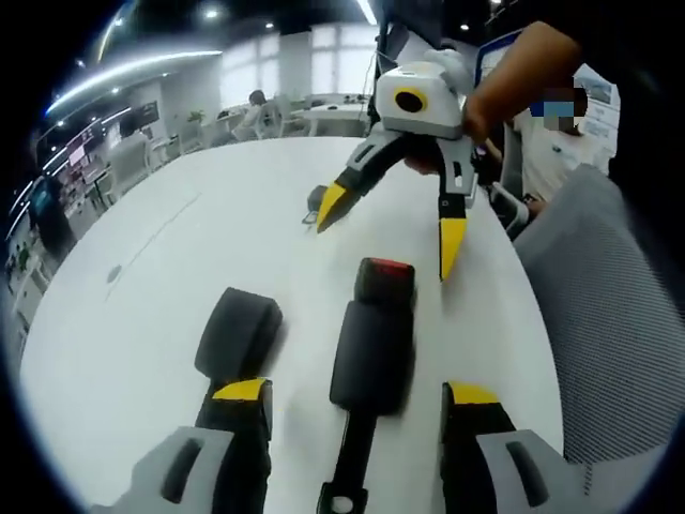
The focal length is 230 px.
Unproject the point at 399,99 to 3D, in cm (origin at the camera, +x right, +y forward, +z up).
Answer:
(3.9, 14.5, 14.8)

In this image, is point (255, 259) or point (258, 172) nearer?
point (255, 259)

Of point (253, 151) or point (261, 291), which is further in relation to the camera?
point (253, 151)

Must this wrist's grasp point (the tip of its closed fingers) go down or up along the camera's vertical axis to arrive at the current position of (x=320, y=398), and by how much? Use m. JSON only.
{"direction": "down", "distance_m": 0.028}

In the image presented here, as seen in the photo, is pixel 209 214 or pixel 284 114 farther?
pixel 284 114

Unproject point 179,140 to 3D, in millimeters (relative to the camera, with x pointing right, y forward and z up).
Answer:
(-3119, 2634, 2435)

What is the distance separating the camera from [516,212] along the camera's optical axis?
63.5 cm

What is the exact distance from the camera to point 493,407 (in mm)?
71

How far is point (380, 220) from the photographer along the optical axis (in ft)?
0.98

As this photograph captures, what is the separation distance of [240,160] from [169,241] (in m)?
0.38

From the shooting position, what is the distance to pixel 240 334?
0.476ft

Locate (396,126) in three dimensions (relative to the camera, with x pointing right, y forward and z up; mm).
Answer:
(42, 182, 144)

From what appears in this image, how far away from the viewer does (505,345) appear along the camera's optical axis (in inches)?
6.76

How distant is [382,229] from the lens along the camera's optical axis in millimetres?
285

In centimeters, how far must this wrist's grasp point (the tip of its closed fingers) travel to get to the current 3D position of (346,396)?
1.7

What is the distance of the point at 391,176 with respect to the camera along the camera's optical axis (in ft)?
1.39

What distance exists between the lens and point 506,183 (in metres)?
0.77

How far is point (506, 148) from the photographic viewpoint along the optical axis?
2.331 ft

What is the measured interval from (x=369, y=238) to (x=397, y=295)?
0.11 metres

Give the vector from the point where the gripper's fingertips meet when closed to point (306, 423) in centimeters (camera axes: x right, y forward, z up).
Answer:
(-3.5, 1.4, -4.1)

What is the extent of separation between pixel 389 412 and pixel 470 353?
0.301 feet

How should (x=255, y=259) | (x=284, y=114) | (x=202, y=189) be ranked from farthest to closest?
(x=284, y=114)
(x=202, y=189)
(x=255, y=259)

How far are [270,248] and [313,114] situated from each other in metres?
2.38

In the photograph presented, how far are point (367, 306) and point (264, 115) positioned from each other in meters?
3.82

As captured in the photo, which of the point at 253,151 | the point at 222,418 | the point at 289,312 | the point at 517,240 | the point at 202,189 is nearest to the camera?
the point at 222,418

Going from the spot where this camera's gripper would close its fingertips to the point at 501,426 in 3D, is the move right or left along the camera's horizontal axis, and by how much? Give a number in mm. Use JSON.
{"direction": "right", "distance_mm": 52}

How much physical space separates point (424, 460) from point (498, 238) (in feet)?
1.01
